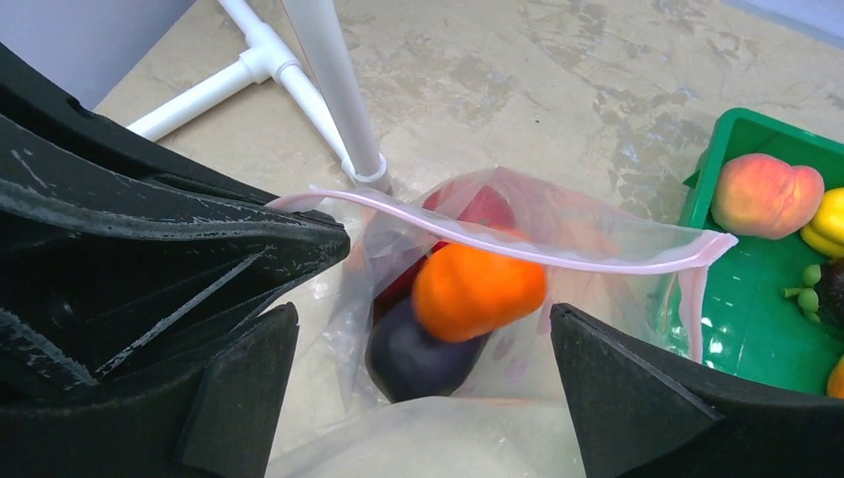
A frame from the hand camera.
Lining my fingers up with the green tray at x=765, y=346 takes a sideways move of 0.301m to the right.
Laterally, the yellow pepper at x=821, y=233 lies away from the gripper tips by 0.350m to the right.
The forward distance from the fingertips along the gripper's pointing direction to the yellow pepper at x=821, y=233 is 0.184m.
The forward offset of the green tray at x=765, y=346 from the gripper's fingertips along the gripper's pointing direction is 0.112m.
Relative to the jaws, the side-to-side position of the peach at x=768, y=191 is 0.282m to the right.
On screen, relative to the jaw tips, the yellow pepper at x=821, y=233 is higher.
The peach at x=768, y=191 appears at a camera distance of 0.352m.
